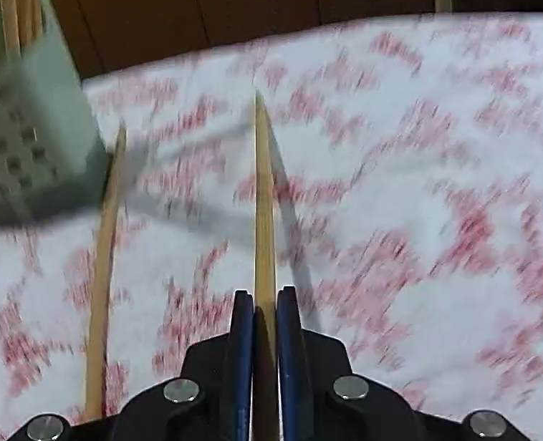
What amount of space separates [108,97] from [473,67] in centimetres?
30.5

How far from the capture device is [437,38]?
0.343 meters

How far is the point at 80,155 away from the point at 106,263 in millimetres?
71

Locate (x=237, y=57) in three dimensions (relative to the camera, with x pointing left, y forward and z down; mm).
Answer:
(29, 363, -140)

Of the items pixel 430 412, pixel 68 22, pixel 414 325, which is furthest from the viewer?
pixel 68 22

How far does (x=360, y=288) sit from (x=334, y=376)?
10.7 centimetres

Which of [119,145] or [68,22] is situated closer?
[119,145]

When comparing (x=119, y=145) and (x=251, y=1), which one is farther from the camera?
(x=251, y=1)

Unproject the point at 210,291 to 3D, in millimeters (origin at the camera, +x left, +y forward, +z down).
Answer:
(29, 205, 34)

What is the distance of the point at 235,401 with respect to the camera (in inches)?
3.17

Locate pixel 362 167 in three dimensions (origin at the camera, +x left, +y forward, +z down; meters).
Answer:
(-0.052, 0.247, -0.030)

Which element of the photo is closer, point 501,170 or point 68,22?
point 501,170

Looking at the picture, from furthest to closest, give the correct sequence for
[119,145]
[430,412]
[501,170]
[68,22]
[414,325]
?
[68,22], [119,145], [501,170], [414,325], [430,412]

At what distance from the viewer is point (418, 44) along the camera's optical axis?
13.33 inches

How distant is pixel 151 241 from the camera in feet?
0.763

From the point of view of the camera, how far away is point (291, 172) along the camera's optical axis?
0.253 metres

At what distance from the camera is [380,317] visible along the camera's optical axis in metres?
0.181

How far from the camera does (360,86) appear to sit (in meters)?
0.306

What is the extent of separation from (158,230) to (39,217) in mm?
89

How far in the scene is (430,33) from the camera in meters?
0.350

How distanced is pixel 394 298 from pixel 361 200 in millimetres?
63

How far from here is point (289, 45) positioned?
0.365m

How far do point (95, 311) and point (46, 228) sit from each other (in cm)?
8.4
